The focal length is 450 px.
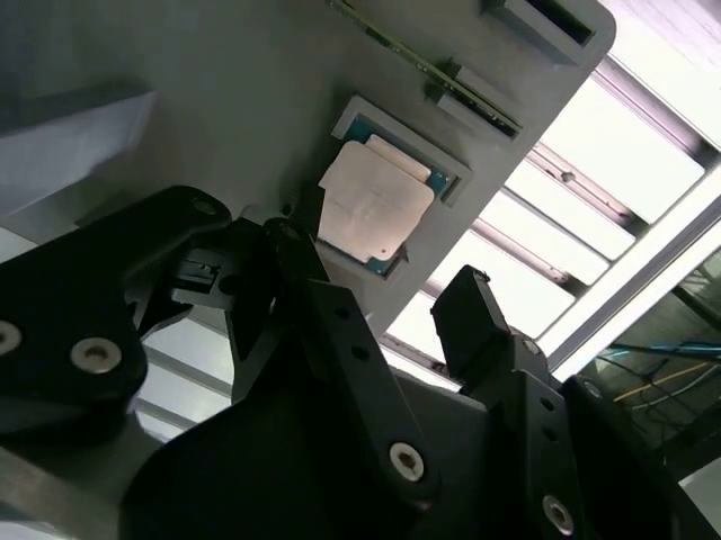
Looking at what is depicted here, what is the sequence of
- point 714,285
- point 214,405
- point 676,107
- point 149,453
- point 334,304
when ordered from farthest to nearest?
point 714,285, point 214,405, point 676,107, point 334,304, point 149,453

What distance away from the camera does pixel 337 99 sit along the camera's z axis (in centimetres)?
17.7

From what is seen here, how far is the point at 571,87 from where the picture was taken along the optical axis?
174 millimetres

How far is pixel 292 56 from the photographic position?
170 mm

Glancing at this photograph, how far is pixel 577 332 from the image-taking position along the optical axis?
0.24 meters

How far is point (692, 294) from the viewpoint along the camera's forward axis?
1185 millimetres

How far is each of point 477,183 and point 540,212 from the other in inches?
1.50

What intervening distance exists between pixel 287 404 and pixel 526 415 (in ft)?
0.15

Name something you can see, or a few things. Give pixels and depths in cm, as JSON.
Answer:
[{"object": "cpu", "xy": [372, 203], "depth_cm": 18.2}]

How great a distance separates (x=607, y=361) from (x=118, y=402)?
1.47 metres

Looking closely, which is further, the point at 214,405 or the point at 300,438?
the point at 214,405

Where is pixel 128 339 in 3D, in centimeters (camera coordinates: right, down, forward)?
(-3.4, 1.0, 6.5)

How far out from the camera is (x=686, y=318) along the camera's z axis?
3.993ft

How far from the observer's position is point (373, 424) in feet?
0.21

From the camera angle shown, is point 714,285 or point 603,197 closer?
point 603,197

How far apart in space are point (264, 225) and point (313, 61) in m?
0.09

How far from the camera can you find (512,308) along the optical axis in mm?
231

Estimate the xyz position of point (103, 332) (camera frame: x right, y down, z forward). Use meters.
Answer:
(-0.037, 0.009, 0.064)
